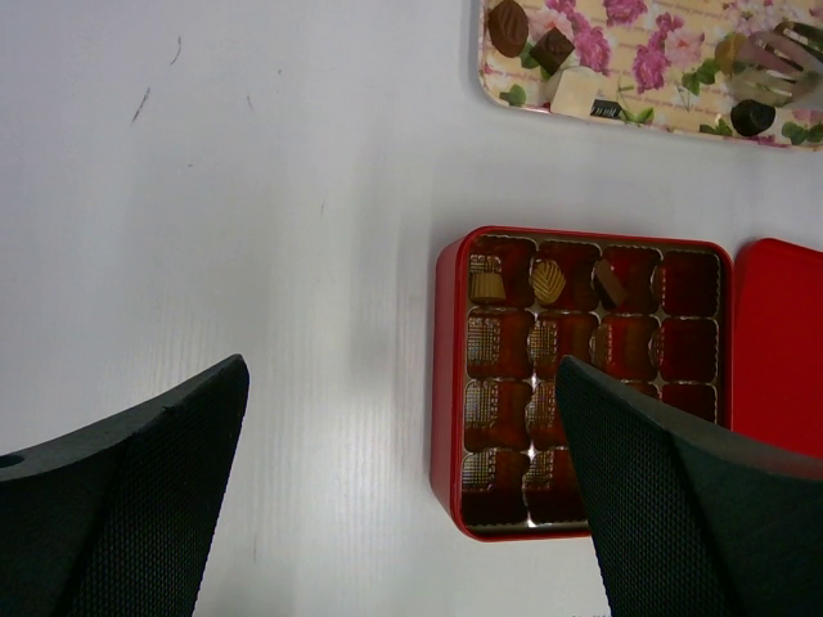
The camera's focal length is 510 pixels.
- Splitting the image down the middle and listing items per half, on which half's list, right or left, does the red lid at (778,314) appear?
(A) right
(B) left
- A
- Rotate the picture 270 degrees clockwise. Does the chocolate at (507,18) end up below or above the red lid at (778,314)?
(A) below
(B) above
- A
- A stop to keep the chocolate at (507,18) from being shoved away by the gripper should go on which side of the chocolate at (507,18), right or left, in the camera's view?
(A) right
(B) left
- A
